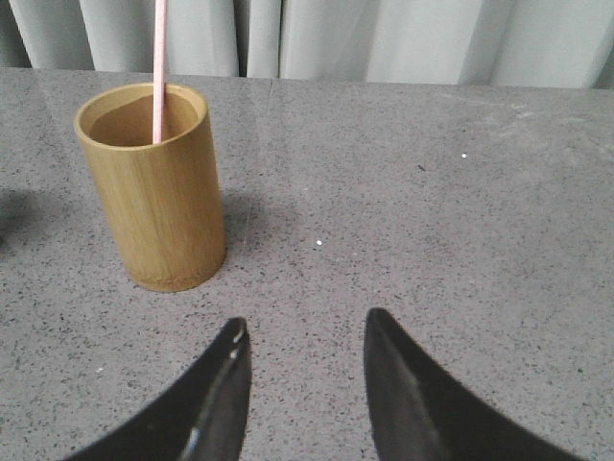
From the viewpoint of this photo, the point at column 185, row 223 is 31.1 centimetres away.
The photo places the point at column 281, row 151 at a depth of 49.7 centimetres.
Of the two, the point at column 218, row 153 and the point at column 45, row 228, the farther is the point at column 218, row 153.
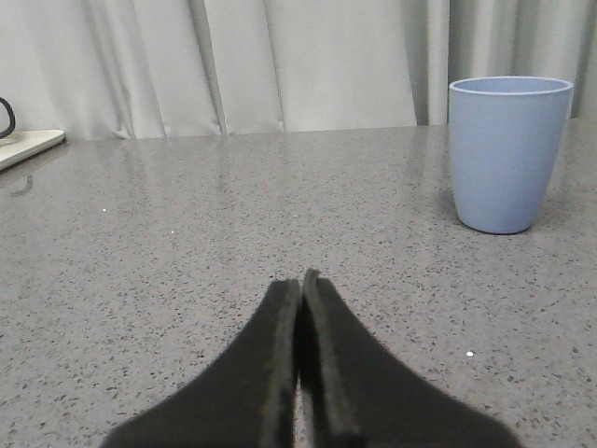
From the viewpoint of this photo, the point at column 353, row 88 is 65.9 centimetres away.
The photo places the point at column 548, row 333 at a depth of 23.7 centimetres.
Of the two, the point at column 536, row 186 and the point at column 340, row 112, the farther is the point at column 340, row 112.
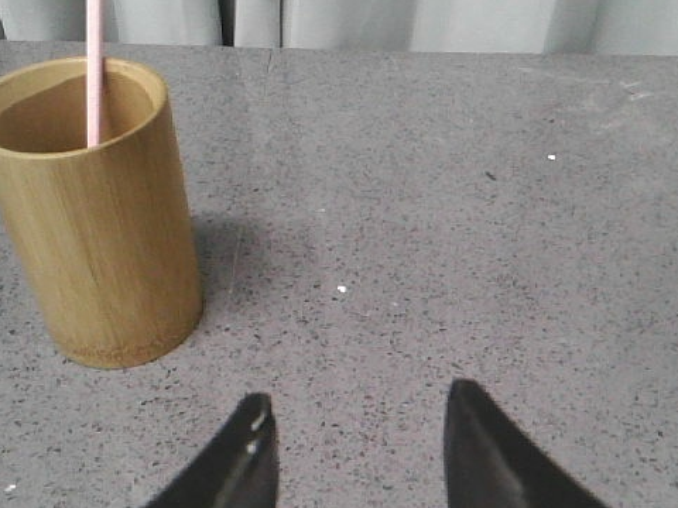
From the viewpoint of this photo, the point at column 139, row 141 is 27.9 centimetres away.
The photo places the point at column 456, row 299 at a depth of 39.2 centimetres.
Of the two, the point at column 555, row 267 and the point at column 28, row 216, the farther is the point at column 555, row 267.
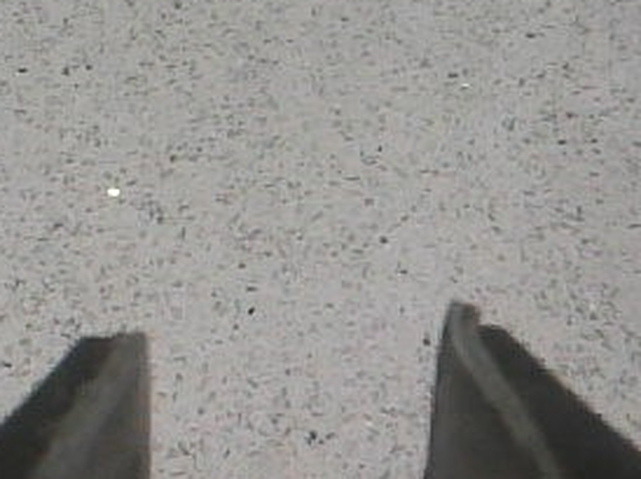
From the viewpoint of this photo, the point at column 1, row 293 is 31.8 centimetres away.
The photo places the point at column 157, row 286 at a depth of 32.0 centimetres.
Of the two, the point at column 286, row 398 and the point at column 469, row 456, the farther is the point at column 286, row 398.
